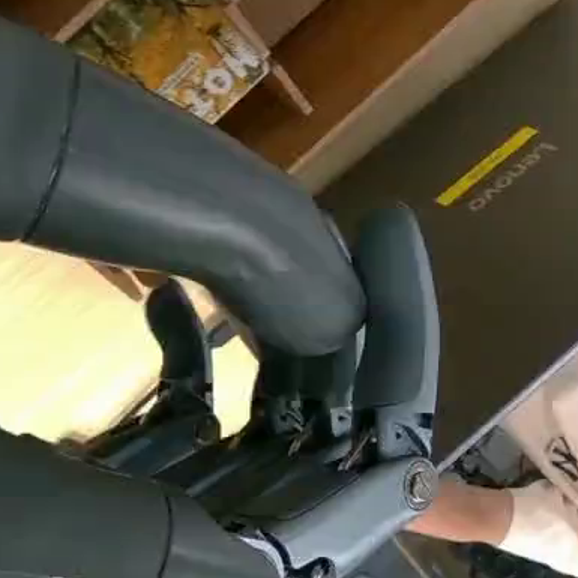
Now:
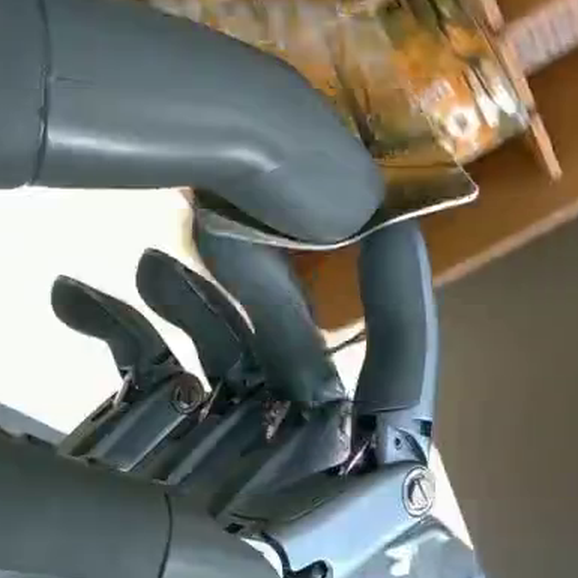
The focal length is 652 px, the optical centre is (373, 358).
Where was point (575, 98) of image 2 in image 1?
[313, 58]
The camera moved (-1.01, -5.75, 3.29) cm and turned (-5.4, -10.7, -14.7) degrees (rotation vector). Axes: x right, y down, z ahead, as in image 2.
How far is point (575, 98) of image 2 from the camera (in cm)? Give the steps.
Match in image 1: (313, 58)
Lens distortion: small
Without the rotation = (313, 58) rotated by (5.4, 10.7, 14.7) degrees = (525, -13)
Disparity in y = -13 - 98 = -111 px
Pixels from centre = -13 - 358 = -371 px
Depth = (focal length * move down - pixels from centre * move ahead) / disparity = (652 * (-5.75) - (-371) * 3.29) / (-111) = (-3749 - (-1220.59)) / (-111) = -2528.41 / (-111) = 22.8 cm
